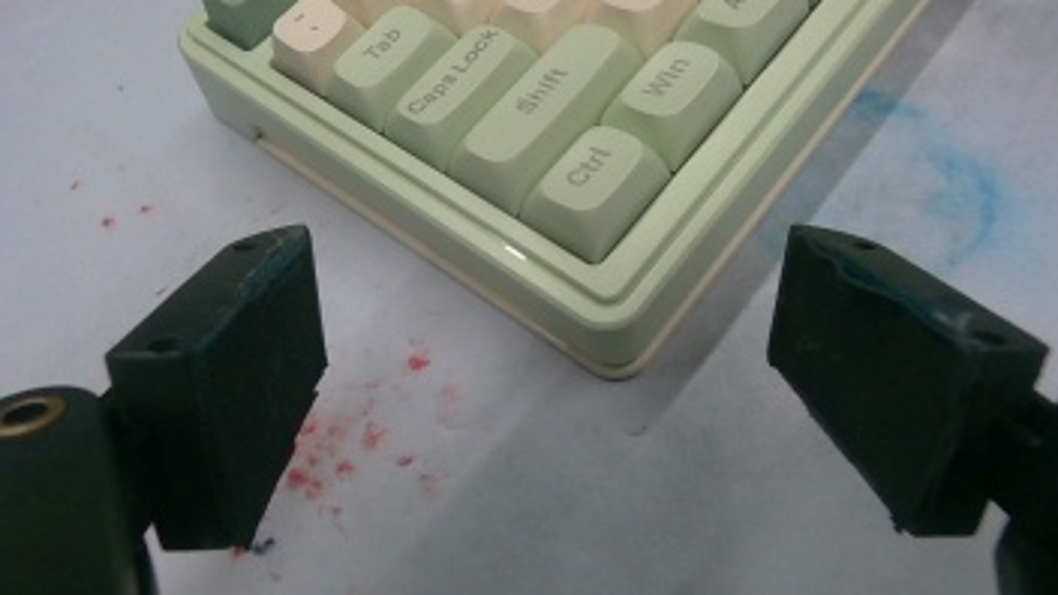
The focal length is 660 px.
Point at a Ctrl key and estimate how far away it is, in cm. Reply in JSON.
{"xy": [587, 202], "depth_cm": 11.0}
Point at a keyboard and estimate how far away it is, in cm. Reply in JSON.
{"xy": [563, 106], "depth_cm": 12.0}
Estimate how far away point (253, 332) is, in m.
0.084
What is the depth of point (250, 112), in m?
0.159
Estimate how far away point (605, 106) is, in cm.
12.4
